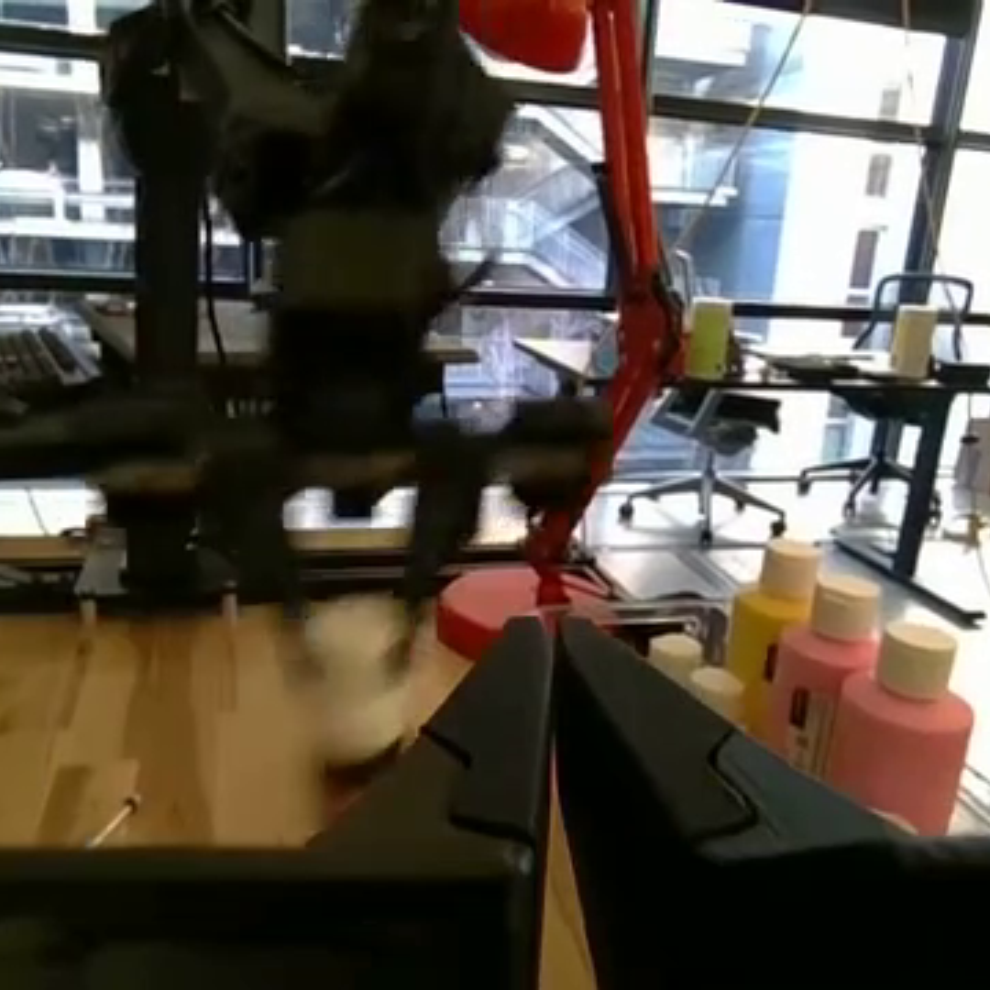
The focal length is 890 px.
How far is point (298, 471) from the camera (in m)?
0.310
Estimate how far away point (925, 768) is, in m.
0.337
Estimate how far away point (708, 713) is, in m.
0.077
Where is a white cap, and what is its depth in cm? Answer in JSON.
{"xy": [914, 669], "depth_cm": 34.0}
